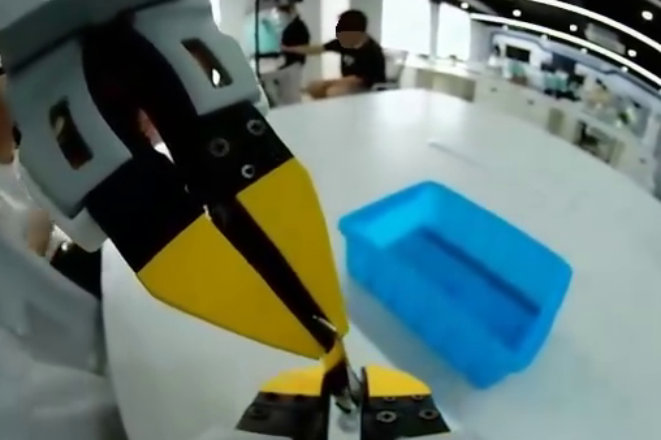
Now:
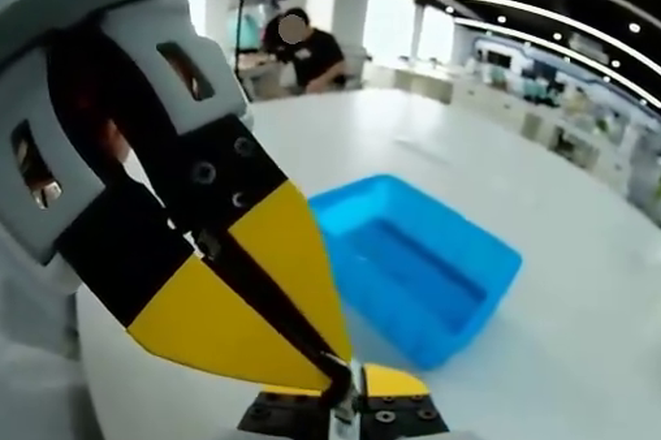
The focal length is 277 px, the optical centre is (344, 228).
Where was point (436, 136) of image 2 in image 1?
[468, 136]
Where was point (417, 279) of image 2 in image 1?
[466, 291]
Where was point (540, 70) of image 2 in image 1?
[559, 63]
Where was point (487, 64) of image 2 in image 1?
[506, 59]
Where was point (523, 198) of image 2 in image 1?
[560, 199]
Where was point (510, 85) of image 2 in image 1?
[531, 79]
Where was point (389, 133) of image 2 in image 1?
[421, 135]
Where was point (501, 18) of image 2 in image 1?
[516, 12]
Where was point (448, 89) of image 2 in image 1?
[470, 86]
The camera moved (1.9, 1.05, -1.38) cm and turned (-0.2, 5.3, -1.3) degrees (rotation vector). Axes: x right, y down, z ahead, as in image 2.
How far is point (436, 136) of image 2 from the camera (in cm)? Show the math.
Same point in image 1: (468, 136)
Lens distortion: too large to triangulate
Estimated depth ≈ 60.9 cm
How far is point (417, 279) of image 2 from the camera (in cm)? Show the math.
Same point in image 1: (466, 291)
Lens distortion: too large to triangulate
Estimated depth ≈ 24.9 cm
